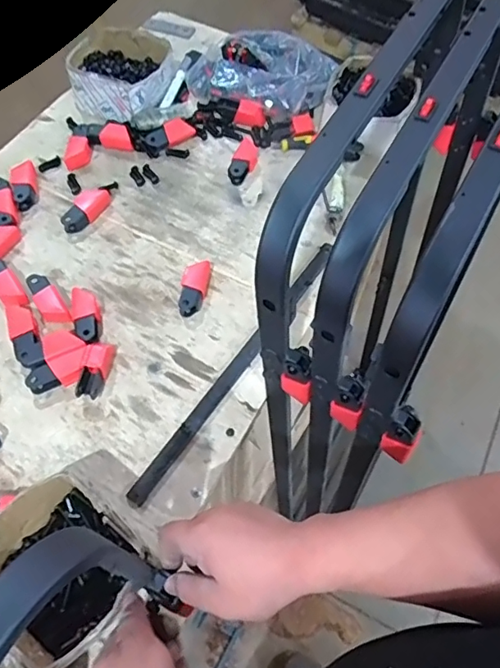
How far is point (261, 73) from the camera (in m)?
0.974
